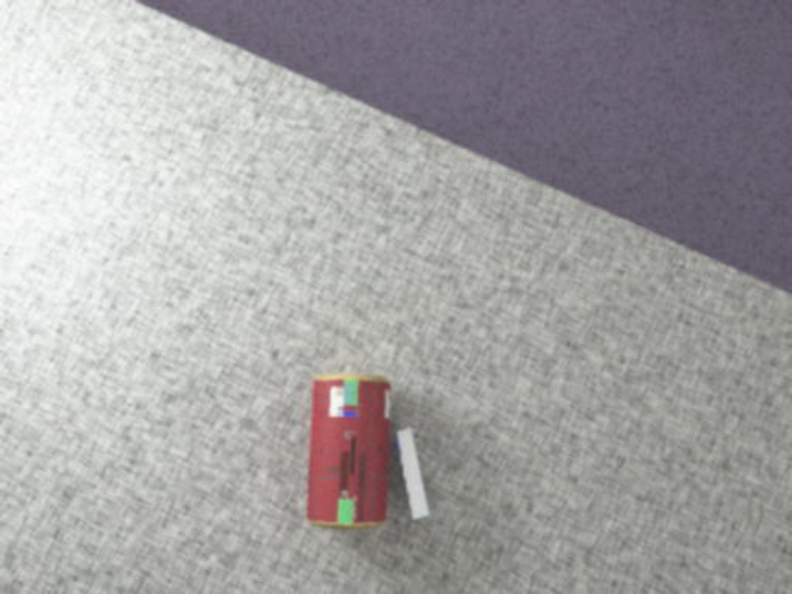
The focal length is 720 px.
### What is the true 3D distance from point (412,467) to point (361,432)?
approx. 5.4 cm

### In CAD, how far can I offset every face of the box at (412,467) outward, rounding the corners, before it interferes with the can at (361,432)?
approx. 0.5 cm

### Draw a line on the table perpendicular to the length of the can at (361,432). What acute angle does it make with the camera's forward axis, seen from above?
approx. 88 deg

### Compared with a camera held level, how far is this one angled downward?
approx. 79 deg

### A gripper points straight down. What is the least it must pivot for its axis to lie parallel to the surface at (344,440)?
approx. 86 deg

